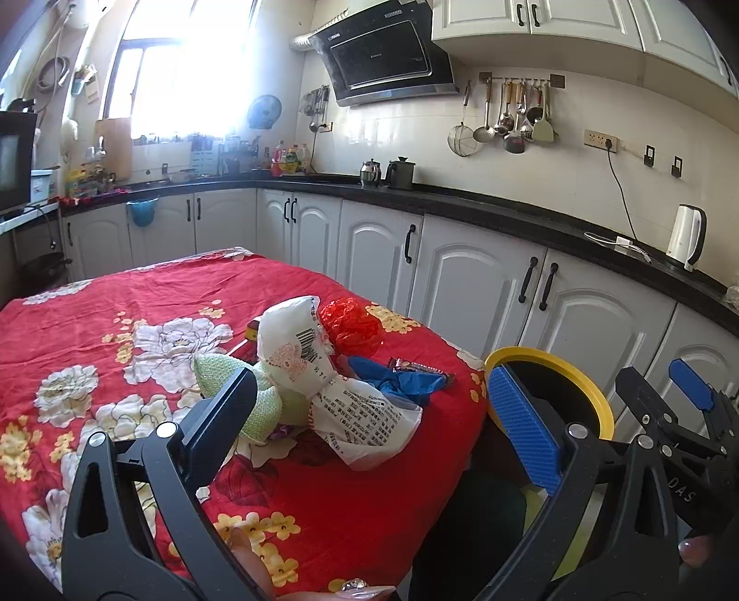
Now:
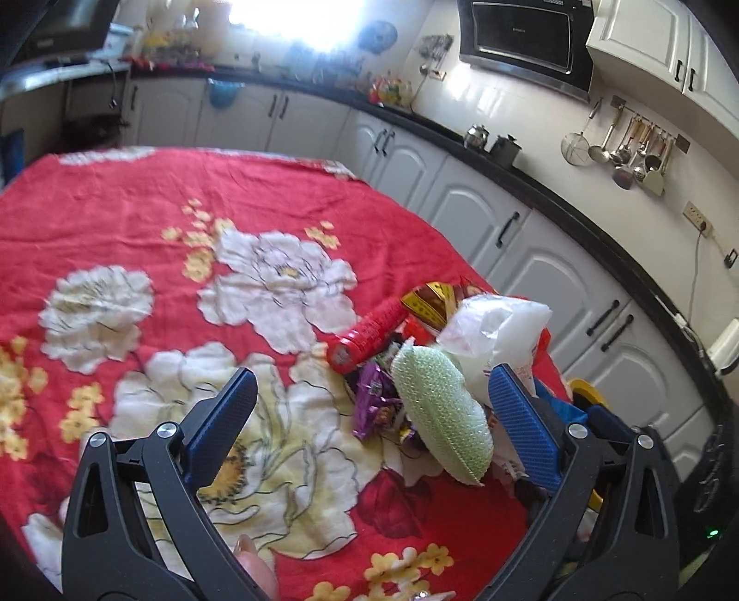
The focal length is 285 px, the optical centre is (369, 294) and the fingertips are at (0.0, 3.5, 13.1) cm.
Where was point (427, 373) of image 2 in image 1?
[207, 371]
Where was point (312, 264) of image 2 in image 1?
[200, 333]
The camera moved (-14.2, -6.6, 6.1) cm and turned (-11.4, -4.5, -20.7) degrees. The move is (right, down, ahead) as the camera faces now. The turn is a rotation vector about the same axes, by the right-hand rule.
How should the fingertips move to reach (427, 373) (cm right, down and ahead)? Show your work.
Same point in image 1: (207, 371)
Lens distortion: too large to triangulate
Depth by eye ≈ 13.2 cm
Right of the camera ≈ 2.8 cm
Down from the camera ≈ 3.8 cm
From the fingertips = (right, down, depth) - fingertips = (2.8, 3.8, 13.2) - (0.0, 3.5, 13.1) = (2.8, 0.3, 0.1) cm
Between the fingers? maybe
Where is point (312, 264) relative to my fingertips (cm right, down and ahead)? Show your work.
Same point in image 1: (200, 333)
Lens distortion: too large to triangulate
Depth by eye ≈ 30.3 cm
Right of the camera = (x - centre x) * depth / focal length = (312 - 369) * 30.3 / 285 = -6.1 cm
Down from the camera = (y - centre y) * depth / focal length = (264 - 294) * 30.3 / 285 = -3.2 cm
From the fingertips = (right, down, depth) - fingertips = (-6.1, -3.2, 30.3) - (0.0, 3.5, 13.1) = (-6.1, -6.7, 17.2) cm
Between the fingers? no
